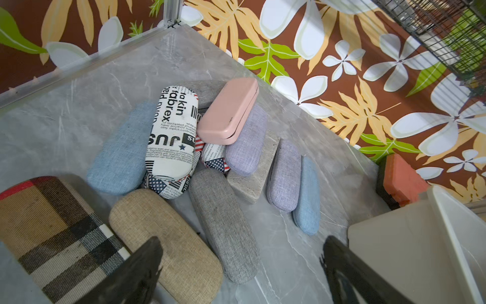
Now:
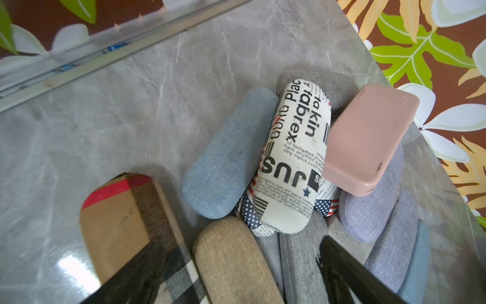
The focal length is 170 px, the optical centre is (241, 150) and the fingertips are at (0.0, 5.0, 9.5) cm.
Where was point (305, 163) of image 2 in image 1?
[178, 131]
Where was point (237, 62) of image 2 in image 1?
[128, 90]
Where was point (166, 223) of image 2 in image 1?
[74, 202]
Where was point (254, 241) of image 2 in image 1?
[161, 199]
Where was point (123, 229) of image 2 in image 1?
[31, 211]
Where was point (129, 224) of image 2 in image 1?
[37, 207]
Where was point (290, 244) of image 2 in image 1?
[195, 194]
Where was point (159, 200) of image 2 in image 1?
[65, 188]
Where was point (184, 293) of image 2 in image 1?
[99, 245]
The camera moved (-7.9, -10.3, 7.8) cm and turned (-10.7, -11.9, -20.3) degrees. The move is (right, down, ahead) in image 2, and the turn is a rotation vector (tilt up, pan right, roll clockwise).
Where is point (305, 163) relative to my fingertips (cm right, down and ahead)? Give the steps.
In image 1: (178, 131)
Lens distortion: small
With the camera's turn undone = (178, 131) rotated by (10.7, 11.9, 20.3) degrees = (229, 85)
Disparity in y = 85 − 163 = -78 px
Pixels from centre = 85 − 150 = -65 px
Depth = (focal length × move down − pixels from centre × move ahead) ÷ disparity = (170 × (-10.3) − (-65) × 7.8) ÷ (-78) = (-1751 − (-507)) ÷ (-78) = -1244 ÷ (-78) = 15.9 cm
Right of the camera = (x − centre x) × depth ÷ focal length = (305 − 241) × 15.9 ÷ 170 = 6.0 cm
Down from the camera = (y − centre y) × depth ÷ focal length = (163 − 150) × 15.9 ÷ 170 = 1.2 cm
Offset = (right, down, depth) − fingertips = (6.0, 1.2, 15.9) − (0.0, 5.0, 9.5) = (6.0, -3.8, 6.4) cm
Between the fingers? no
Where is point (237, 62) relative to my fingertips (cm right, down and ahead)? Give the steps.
In image 1: (128, 90)
Lens distortion: small
With the camera's turn undone = (128, 90) rotated by (10.7, 11.9, 20.3) degrees = (196, 29)
Disparity in x = 196 − 237 = -41 px
Pixels from centre = 196 − 241 = -45 px
Depth = (focal length × move right − pixels from centre × move ahead) ÷ disparity = (170 × (-7.9) − (-45) × 7.8) ÷ (-41) = (-1343 − (-351)) ÷ (-41) = -992 ÷ (-41) = 24.2 cm
Right of the camera ≈ -0.7 cm
Down from the camera ≈ -11.6 cm
Offset = (right, down, depth) − fingertips = (-0.7, -11.6, 24.2) − (0.0, 5.0, 9.5) = (-0.7, -16.6, 14.7) cm
Between the fingers? no
